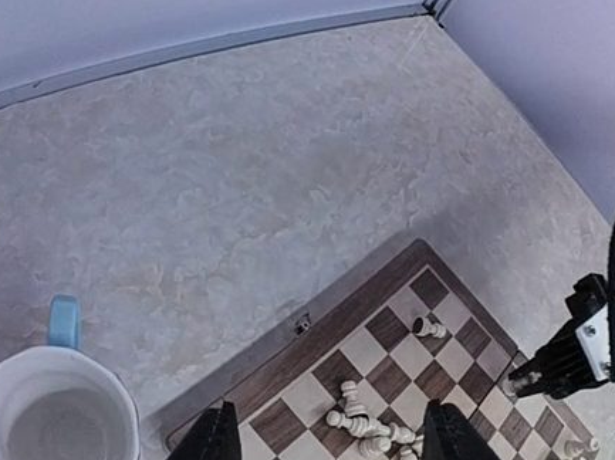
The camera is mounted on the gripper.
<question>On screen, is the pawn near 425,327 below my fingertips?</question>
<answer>no</answer>
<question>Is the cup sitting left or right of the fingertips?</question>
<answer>left</answer>
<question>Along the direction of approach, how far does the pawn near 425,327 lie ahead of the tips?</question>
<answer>approximately 0.236 m</answer>
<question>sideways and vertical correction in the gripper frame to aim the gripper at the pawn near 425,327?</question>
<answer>right by 0.082 m / down by 0.192 m</answer>
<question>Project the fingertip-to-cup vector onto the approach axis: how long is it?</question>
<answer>approximately 0.111 m</answer>
